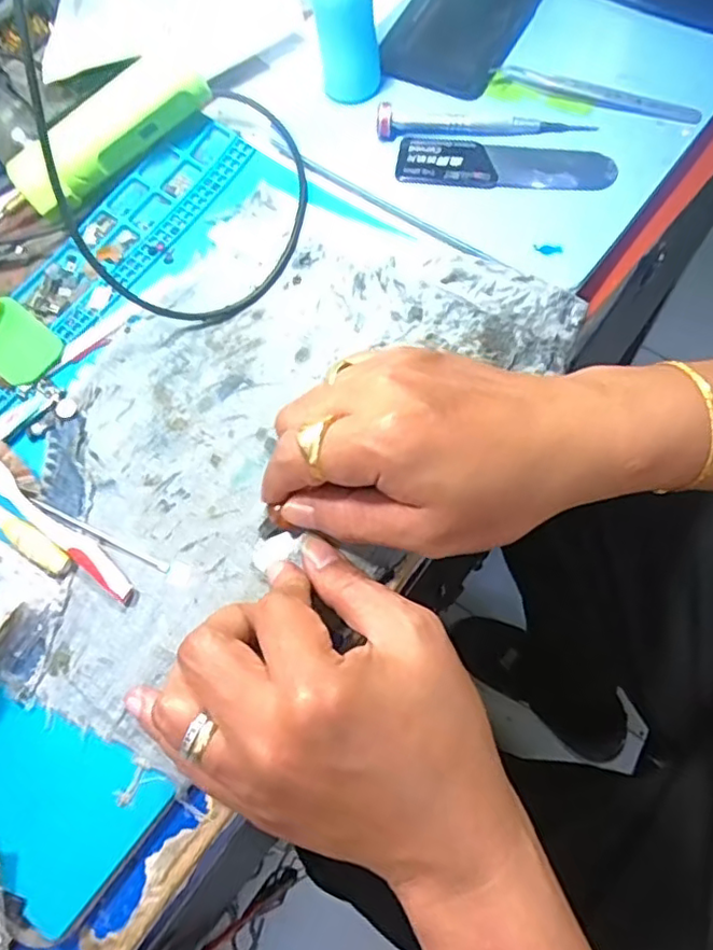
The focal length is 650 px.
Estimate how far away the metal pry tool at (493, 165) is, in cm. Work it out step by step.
Edge pixels: (396, 159), (616, 176)
Physical size parallel to the image plane ≈ 12.4 cm
Apparent size = sqrt((616 - 396)^2 + (176 - 159)^2) = 221 px
Distance = focal length * physical size / apparent size = 650 * 12.4 / 221 = 36.5 cm
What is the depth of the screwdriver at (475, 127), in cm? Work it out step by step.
Edge pixels: (375, 127), (597, 127)
Physical size parallel to the image plane ≈ 12.6 cm
Apparent size = 597 - 375 = 222 px
Distance = focal length * physical size / apparent size = 650 * 12.6 / 222 = 36.9 cm
